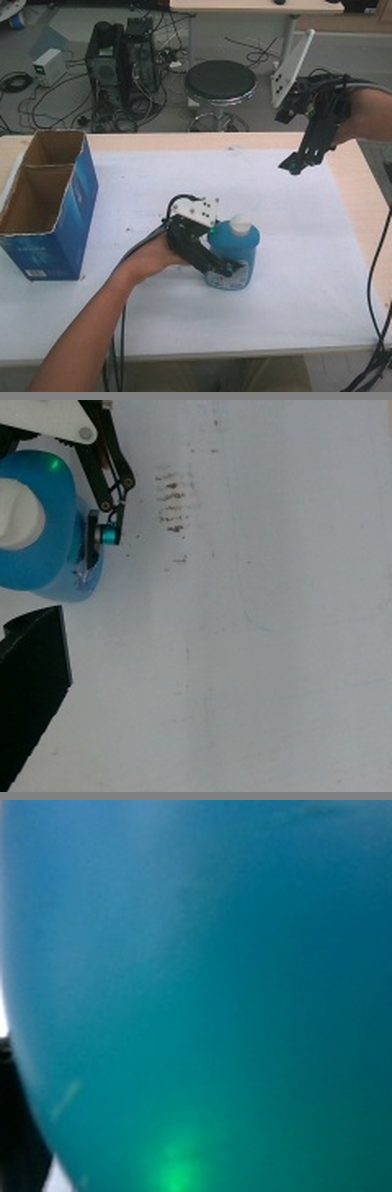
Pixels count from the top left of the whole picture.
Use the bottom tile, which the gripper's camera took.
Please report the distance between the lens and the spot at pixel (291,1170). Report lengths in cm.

It's 3.8 centimeters away.

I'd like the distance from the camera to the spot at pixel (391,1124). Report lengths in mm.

The camera is 37 millimeters from the spot at pixel (391,1124).

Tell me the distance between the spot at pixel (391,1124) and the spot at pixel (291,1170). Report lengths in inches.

Just about 0.3 inches.

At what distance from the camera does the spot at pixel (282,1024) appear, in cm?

3.6 centimeters or so.

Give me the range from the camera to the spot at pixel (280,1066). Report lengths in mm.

That's 36 millimeters.

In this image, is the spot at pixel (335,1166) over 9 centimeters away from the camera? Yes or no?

No

